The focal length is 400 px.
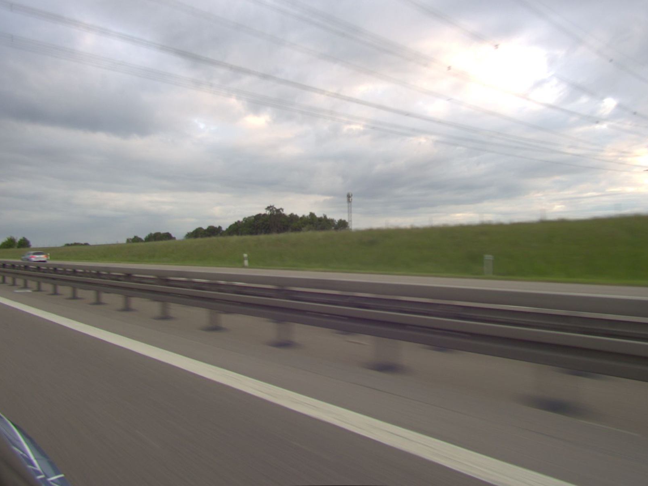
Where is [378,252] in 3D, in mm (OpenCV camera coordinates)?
(4099, 688, 30021)

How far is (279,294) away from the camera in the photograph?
922 cm

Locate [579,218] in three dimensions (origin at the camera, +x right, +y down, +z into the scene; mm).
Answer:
(19468, -1840, 29909)

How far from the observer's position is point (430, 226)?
125 feet

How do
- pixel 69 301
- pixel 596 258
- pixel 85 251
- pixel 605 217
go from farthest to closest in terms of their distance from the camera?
1. pixel 85 251
2. pixel 605 217
3. pixel 596 258
4. pixel 69 301

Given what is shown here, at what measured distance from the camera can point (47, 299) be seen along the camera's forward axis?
1387 cm

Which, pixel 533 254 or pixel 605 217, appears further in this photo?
pixel 605 217

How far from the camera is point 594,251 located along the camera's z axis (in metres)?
20.7

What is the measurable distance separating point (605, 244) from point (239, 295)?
20.7 meters

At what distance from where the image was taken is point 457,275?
2235 centimetres

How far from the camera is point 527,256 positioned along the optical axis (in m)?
22.8

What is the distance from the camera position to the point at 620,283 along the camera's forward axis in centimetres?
1551

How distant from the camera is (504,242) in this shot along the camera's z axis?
84.8ft

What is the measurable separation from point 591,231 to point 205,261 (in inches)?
1354

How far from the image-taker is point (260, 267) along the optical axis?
3410 centimetres

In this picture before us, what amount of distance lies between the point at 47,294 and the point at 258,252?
82.8 feet

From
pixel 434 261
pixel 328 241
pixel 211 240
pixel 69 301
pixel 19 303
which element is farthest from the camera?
pixel 211 240

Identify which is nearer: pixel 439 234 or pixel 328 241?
pixel 439 234

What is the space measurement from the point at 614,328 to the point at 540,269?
1713 centimetres

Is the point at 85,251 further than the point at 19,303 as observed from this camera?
Yes

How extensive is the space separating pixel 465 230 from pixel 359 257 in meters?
8.86

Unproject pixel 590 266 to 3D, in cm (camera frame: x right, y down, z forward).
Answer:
(1329, 113, 1954)

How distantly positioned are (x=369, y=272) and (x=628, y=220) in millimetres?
16659
